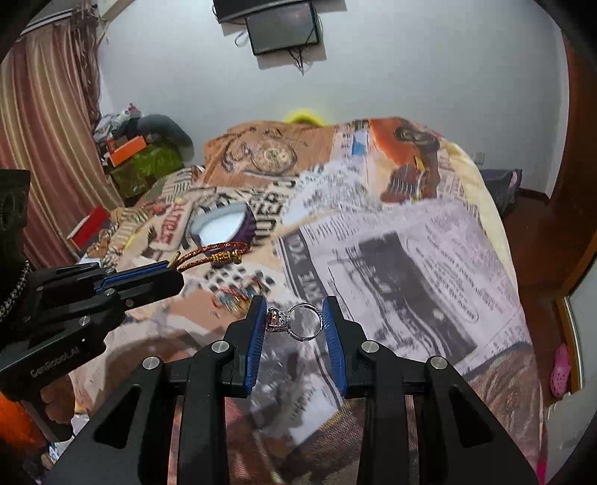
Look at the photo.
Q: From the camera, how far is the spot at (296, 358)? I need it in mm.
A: 155
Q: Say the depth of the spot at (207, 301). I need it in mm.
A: 212
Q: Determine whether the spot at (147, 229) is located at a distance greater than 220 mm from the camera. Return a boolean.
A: True
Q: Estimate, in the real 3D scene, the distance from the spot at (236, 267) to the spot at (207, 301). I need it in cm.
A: 5
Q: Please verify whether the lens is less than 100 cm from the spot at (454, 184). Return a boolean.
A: True
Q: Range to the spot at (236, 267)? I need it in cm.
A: 25
